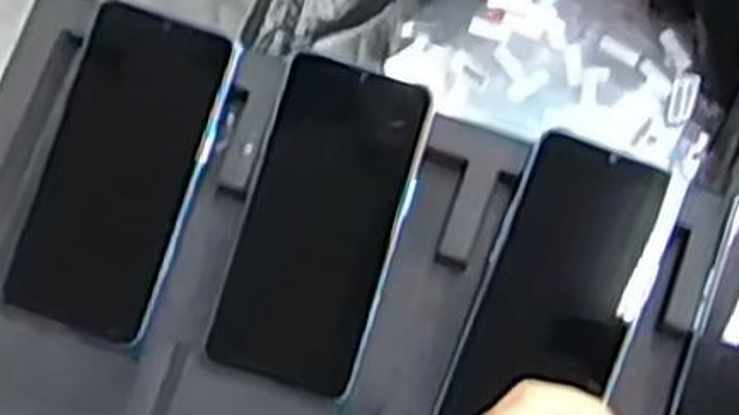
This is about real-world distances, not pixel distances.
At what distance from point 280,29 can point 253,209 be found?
0.454ft

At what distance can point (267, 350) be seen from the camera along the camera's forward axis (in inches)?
22.48

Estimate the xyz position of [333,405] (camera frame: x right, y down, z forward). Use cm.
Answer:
(-1.7, 9.7, 55.9)

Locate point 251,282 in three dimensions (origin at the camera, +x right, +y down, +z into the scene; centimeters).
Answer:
(-5.8, 3.8, 57.7)

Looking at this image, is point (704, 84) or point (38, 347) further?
point (704, 84)

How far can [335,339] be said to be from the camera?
565 millimetres

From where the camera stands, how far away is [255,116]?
585 millimetres

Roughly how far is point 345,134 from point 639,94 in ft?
1.085

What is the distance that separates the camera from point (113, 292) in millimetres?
577

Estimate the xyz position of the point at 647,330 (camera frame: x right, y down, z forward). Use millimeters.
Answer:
(139, 61, 557)

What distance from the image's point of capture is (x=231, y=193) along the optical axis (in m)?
0.585

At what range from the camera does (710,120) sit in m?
0.811

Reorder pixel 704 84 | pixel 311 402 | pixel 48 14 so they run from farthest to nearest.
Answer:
pixel 704 84
pixel 48 14
pixel 311 402

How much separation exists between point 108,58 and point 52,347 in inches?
5.75

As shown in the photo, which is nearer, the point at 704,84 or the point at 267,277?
the point at 267,277

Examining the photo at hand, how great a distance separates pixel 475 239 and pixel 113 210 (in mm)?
180

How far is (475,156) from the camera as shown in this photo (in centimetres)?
58.1

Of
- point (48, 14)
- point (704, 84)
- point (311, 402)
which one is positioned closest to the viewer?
point (311, 402)

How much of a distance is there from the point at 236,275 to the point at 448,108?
0.312m

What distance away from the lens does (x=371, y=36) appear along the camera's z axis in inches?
32.93

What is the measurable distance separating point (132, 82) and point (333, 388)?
0.183m

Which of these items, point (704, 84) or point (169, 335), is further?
point (704, 84)

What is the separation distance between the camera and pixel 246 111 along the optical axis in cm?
58.7
